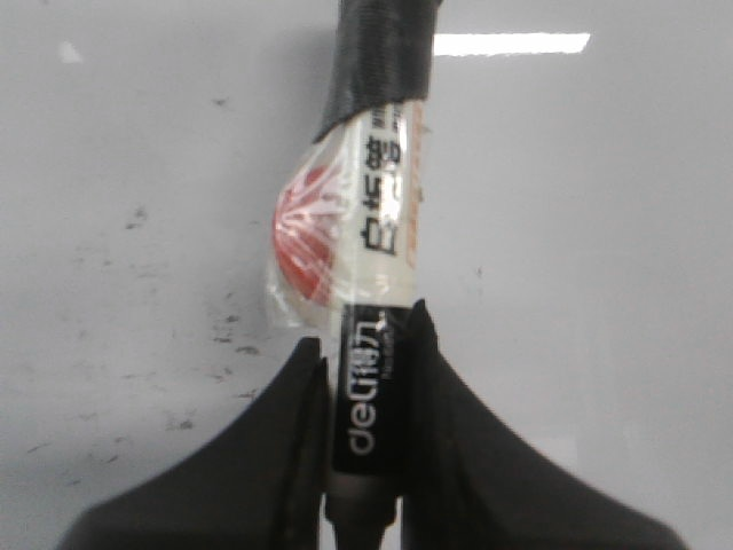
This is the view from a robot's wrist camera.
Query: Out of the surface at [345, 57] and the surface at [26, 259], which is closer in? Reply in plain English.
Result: The surface at [345, 57] is nearer.
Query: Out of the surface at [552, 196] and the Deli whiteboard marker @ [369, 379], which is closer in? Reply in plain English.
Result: The Deli whiteboard marker @ [369, 379] is nearer.
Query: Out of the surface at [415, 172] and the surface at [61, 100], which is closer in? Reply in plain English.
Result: The surface at [415, 172] is nearer.
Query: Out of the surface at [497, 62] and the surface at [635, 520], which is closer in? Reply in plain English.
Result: The surface at [635, 520] is nearer.
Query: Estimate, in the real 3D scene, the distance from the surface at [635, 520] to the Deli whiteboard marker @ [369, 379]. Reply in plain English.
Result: 5.4 centimeters or so.
